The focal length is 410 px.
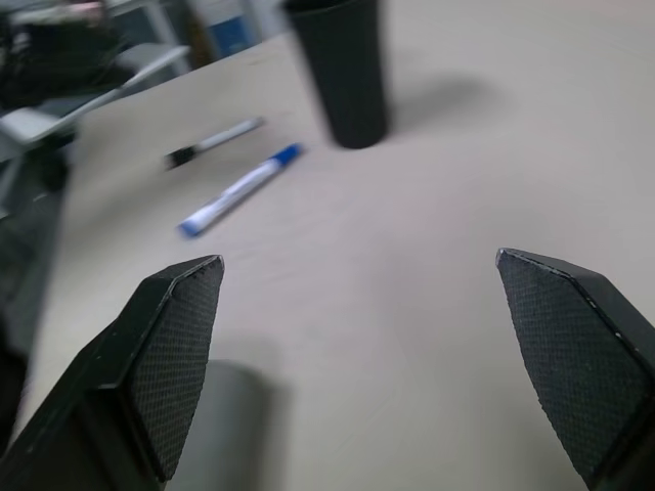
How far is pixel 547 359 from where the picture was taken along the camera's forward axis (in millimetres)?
80

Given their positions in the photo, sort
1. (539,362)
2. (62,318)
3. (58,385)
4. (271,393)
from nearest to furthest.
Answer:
(58,385) < (539,362) < (271,393) < (62,318)

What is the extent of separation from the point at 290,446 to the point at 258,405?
0.02m

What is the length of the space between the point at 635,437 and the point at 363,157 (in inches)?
11.77

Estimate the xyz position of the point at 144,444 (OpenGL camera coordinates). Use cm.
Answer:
(-2.7, -3.1, -6.2)

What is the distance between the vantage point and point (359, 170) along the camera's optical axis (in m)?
0.33

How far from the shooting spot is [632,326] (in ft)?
0.21

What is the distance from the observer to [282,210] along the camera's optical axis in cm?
31.8

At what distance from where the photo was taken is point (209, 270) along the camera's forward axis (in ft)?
0.30

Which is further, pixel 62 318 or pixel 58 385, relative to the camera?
pixel 62 318

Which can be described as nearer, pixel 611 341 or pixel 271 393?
pixel 611 341

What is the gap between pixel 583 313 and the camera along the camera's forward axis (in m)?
0.07

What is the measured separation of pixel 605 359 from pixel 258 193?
30.3cm

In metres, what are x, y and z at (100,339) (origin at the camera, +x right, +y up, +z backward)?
(-0.035, -0.015, -0.063)

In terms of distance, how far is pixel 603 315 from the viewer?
0.07m

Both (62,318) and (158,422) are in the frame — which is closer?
(158,422)

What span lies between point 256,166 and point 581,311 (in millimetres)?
336

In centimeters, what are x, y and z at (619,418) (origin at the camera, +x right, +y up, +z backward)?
(4.4, -2.6, -6.1)

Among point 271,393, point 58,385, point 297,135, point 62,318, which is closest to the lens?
point 58,385

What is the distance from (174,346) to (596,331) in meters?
0.07

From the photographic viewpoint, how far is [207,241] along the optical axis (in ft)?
1.03

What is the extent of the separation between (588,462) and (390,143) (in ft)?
0.99

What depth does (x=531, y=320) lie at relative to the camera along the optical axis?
0.283 feet
